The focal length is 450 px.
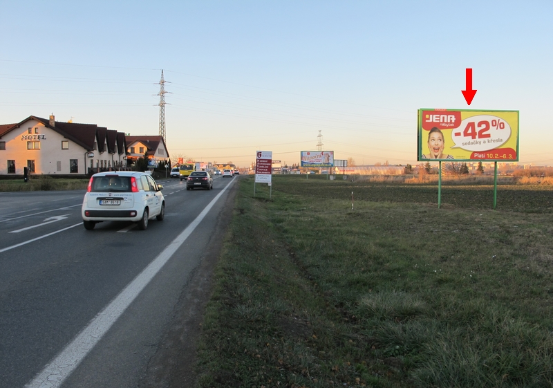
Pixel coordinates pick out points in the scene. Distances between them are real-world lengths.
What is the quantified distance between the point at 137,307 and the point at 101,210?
7379mm

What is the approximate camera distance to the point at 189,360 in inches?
155

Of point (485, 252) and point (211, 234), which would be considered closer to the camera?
point (485, 252)

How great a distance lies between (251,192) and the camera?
108 ft

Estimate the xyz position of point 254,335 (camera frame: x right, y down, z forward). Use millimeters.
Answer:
(-226, 1472, 4629)

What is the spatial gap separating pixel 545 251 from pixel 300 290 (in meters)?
6.06

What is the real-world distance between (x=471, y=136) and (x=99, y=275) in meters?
19.9

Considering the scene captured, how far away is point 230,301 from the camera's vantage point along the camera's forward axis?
567 centimetres

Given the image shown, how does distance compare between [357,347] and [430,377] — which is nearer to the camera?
[430,377]

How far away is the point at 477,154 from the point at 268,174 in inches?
424

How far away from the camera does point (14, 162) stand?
5875 centimetres

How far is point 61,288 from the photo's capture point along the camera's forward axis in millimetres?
6445

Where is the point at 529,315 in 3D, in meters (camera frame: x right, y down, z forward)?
(3.44, 1.65, 6.07)

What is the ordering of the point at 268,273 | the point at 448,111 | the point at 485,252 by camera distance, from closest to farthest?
the point at 268,273, the point at 485,252, the point at 448,111

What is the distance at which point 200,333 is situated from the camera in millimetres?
4531

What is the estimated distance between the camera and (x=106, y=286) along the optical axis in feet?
21.5

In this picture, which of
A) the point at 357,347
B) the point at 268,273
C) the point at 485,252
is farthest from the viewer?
the point at 485,252

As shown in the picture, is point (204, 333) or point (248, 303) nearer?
point (204, 333)

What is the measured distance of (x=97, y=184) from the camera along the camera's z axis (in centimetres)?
1248

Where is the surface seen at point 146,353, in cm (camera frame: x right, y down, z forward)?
(-121, 149, 418)

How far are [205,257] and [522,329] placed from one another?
5.52m

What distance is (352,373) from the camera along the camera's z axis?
416 cm

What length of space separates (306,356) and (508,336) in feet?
8.12
